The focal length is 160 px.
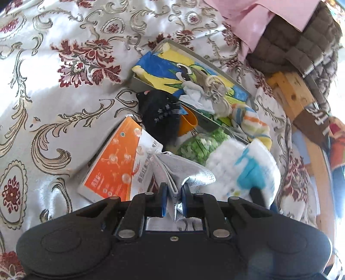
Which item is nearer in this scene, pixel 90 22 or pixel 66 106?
pixel 66 106

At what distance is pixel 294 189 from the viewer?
0.345m

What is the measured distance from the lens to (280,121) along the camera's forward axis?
46.7 centimetres

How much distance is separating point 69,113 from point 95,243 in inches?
8.64

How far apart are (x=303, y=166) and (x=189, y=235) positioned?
501 mm

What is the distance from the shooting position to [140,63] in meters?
0.300

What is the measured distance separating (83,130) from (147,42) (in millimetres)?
355

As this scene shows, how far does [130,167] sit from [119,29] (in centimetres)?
39.3

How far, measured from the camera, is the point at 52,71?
0.586 ft

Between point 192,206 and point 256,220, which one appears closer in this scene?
point 256,220

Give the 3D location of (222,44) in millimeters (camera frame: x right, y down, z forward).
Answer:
(186, -404, 508)

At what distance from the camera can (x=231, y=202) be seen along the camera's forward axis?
3.42 inches

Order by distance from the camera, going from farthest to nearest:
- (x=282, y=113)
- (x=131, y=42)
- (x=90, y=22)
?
(x=282, y=113) → (x=131, y=42) → (x=90, y=22)

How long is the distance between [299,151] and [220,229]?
0.602 metres

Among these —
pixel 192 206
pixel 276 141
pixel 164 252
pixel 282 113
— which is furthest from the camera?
pixel 282 113

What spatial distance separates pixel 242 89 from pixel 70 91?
513mm

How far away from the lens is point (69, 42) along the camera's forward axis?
22.5cm

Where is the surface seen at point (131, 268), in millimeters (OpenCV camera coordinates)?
(-14, 40, 42)

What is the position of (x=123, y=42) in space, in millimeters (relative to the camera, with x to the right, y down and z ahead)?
(-125, -263, 323)

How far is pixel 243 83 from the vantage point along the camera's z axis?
1.854 feet

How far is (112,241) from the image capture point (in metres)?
0.053

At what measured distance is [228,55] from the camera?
530mm

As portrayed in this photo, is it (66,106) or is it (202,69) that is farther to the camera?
(202,69)
